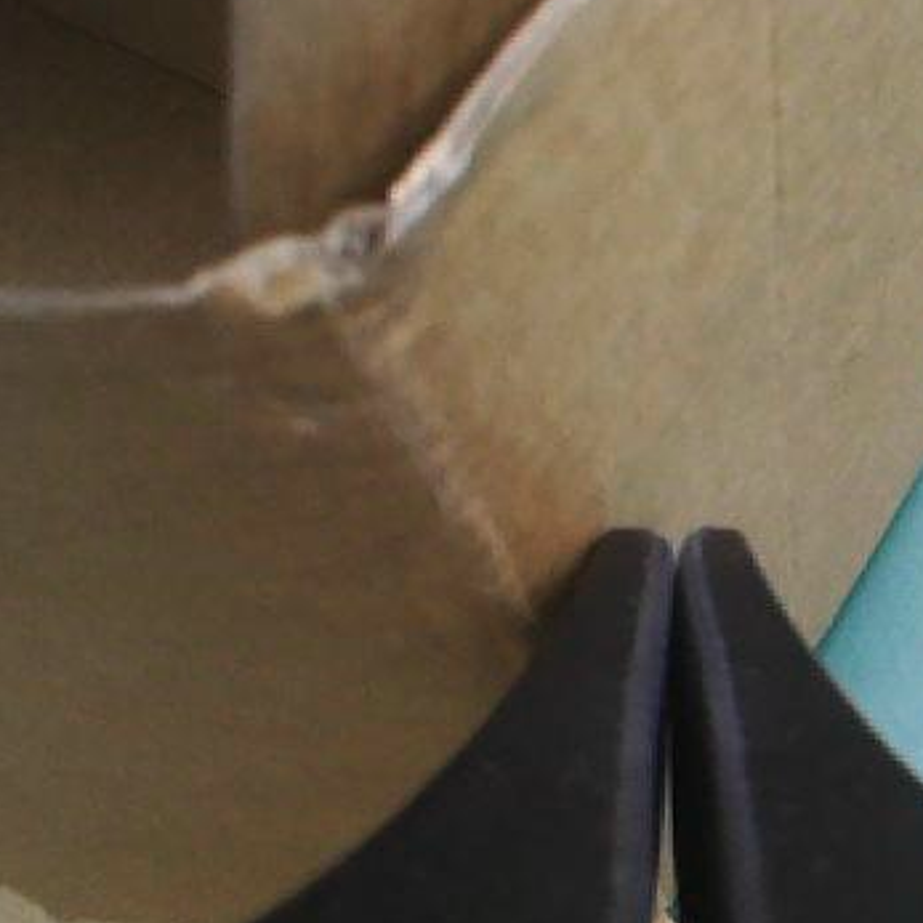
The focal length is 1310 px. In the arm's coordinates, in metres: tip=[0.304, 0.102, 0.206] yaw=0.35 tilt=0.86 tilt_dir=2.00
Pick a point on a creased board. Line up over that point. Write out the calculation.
Creased board: pixel (687, 99)
Where the gripper would land: (724, 799)
Gap right in the image ≈ 0.004 m
Gap up in the image ≈ 0.036 m
Image right, in the arm's axes = (cos(yaw), sin(yaw)) = (cos(0.35), sin(0.35)) = (0.939, 0.343)
Image up, in the arm's axes = (-sin(yaw), cos(yaw)) = (-0.343, 0.939)
Move = gap right · image right + gap up · image up = 0.004 · (0.939, 0.343) + 0.036 · (-0.343, 0.939) = (-0.009, 0.035) m
New position = tip + move = (0.304, 0.102) + (-0.009, 0.035) = (0.295, 0.137) m
Length of the move = √((-0.009)² + 0.035²) = 0.036 m
Lined up before moving (within 0.02 m)? 0.036 ≥ 0.02, so no
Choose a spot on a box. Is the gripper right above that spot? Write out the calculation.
Box: pixel (807, 182)
Where the gripper would land: (724, 799)
Gap right in the image ≈ 0.014 m
Gap up in the image ≈ 0.047 m
Image right, in the arm's axes = (cos(yaw), sin(yaw)) = (cos(0.35), sin(0.35)) = (0.939, 0.343)
Image up, in the arm's axes = (-sin(yaw), cos(yaw)) = (-0.343, 0.939)
Move = gap right · image right + gap up · image up = 0.014 · (0.939, 0.343) + 0.047 · (-0.343, 0.939) = (-0.003, 0.049) m
New position = tip + move = (0.304, 0.102) + (-0.003, 0.049) = (0.301, 0.151) m
Length of the move = √((-0.003)² + 0.049²) = 0.049 m
Lined up (within 0.02 m)? 0.049 ≥ 0.02, so no
